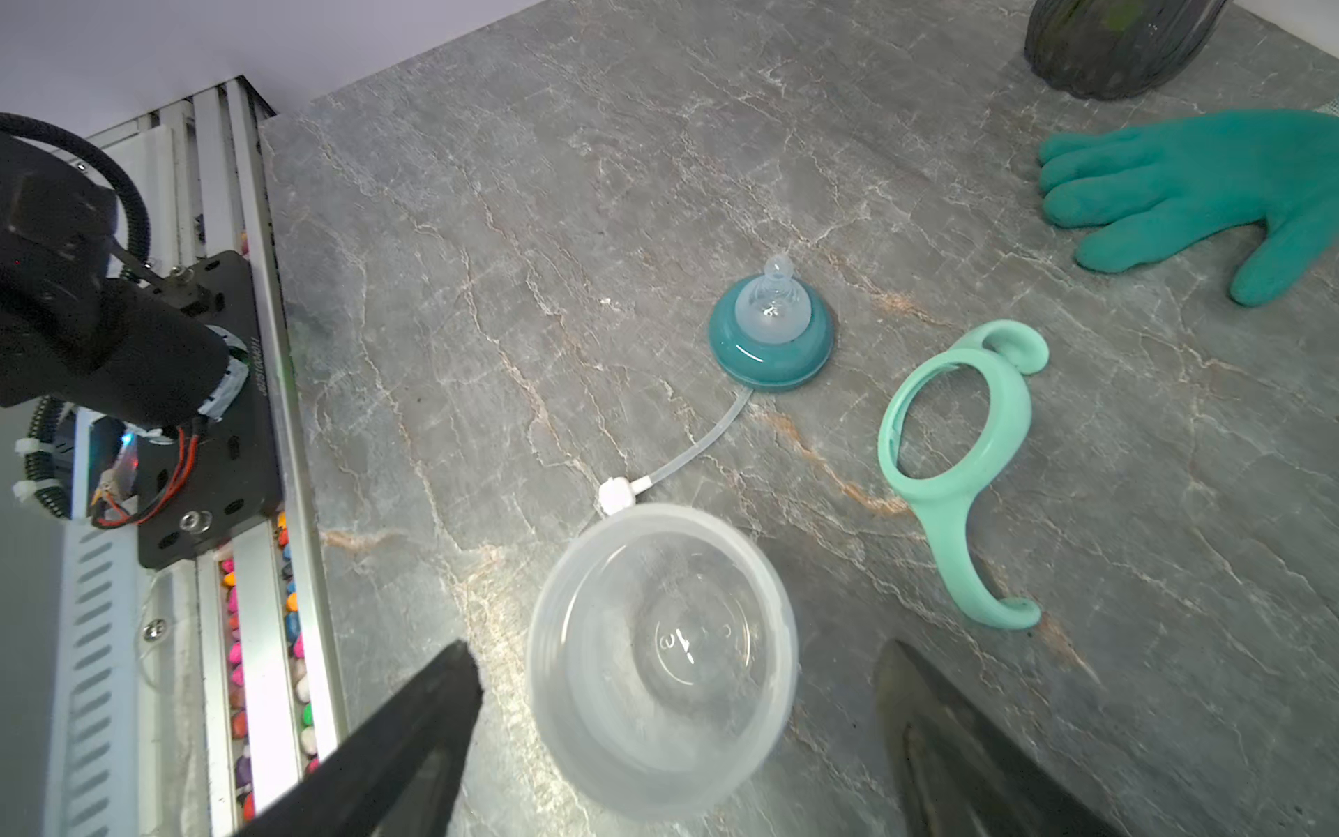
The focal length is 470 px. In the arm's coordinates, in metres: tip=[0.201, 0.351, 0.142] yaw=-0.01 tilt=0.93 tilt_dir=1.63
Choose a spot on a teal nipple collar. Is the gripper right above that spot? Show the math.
Teal nipple collar: at (769, 329)
Where the gripper would land: (702, 664)
Offset right in the picture ≈ 0.039 m
Offset up in the picture ≈ 0.145 m
Picture right, in the arm's axes = (cos(yaw), sin(yaw)) = (cos(-0.01), sin(-0.01)) = (1.000, -0.010)
Picture up, in the arm's axes = (-sin(yaw), cos(yaw)) = (0.010, 1.000)
Move = offset right × picture right + offset up × picture up = 0.039 × (1.000, -0.010) + 0.145 × (0.010, 1.000) = (0.040, 0.145) m
New position = tip + move = (0.201, 0.351) + (0.040, 0.145) = (0.241, 0.496) m
Distance to move = √(0.040² + 0.145²) = 0.150 m
Lined up (within 0.02 m)? 0.150 ≥ 0.02, so no
